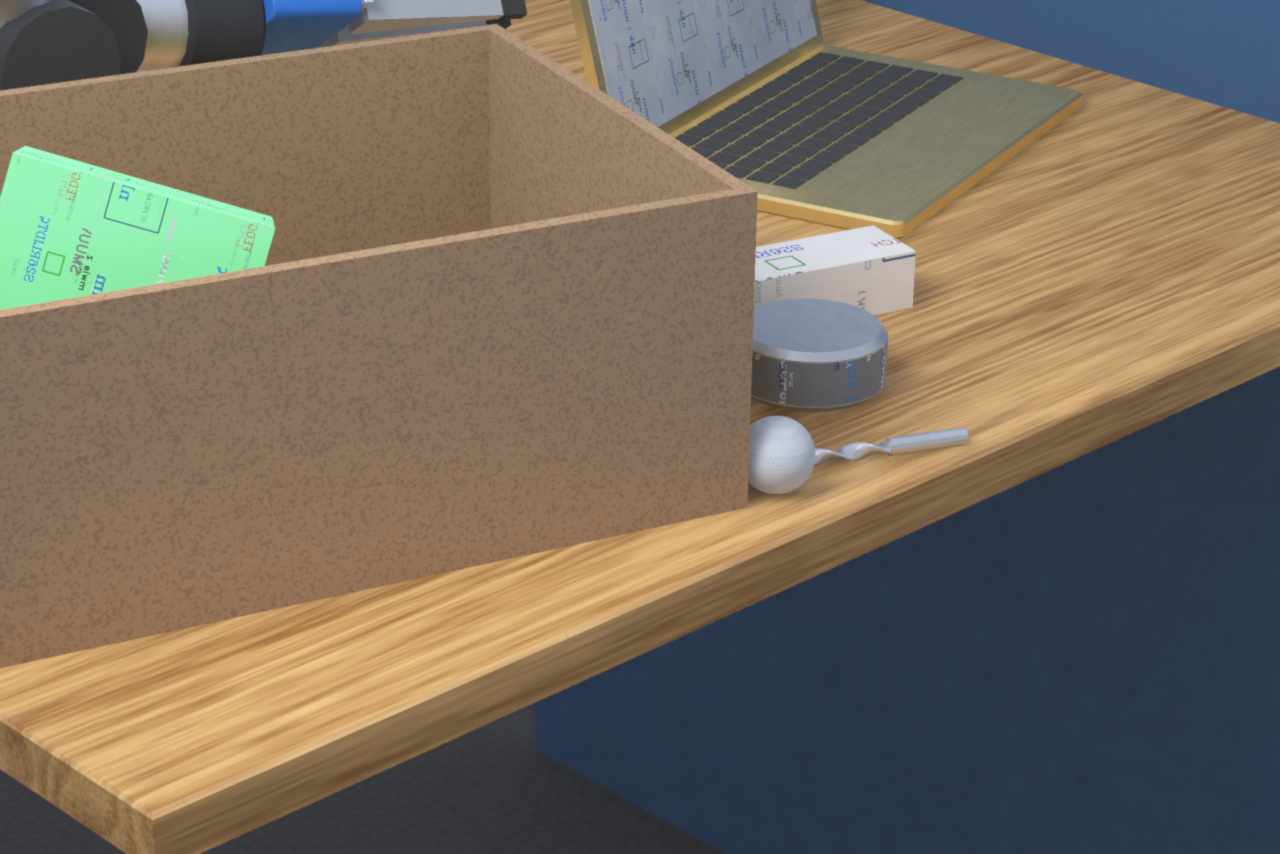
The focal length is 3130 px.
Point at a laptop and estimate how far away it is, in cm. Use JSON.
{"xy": [811, 107], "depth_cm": 212.0}
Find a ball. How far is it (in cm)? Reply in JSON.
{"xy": [779, 455], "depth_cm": 157.3}
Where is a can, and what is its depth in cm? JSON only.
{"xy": [816, 355], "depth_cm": 167.6}
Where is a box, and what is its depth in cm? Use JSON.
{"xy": [112, 232], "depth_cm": 143.5}
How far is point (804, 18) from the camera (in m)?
2.228
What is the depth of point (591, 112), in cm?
164.4
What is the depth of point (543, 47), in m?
2.275
